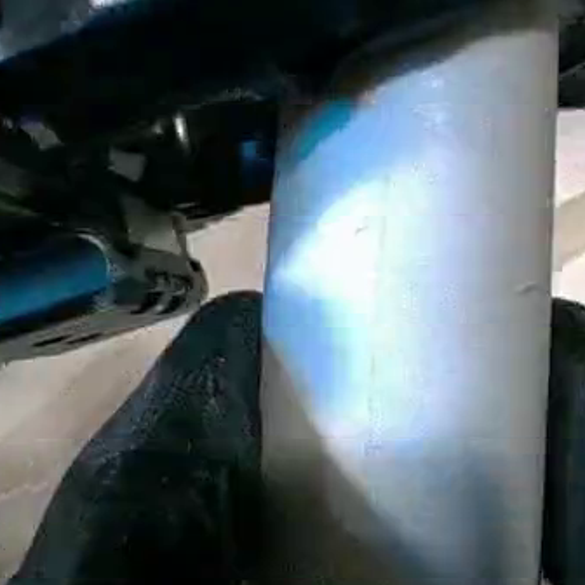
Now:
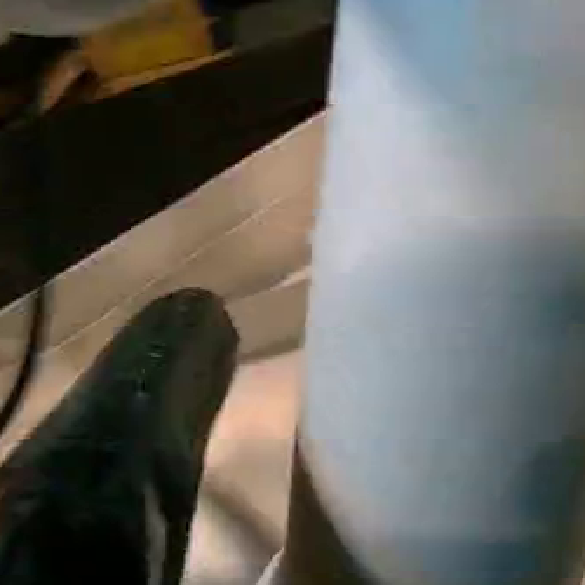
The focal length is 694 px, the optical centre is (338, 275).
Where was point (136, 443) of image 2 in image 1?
on the gripper
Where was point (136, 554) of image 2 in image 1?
on the gripper
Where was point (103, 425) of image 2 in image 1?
on the gripper
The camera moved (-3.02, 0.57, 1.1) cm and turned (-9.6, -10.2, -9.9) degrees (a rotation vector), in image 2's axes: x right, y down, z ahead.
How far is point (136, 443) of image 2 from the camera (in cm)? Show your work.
Match in image 1: it moves with the camera, so can't triangulate
Depth ~ 7.5 cm
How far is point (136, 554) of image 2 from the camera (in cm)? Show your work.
Match in image 1: it moves with the camera, so can't triangulate
Depth ~ 7.0 cm
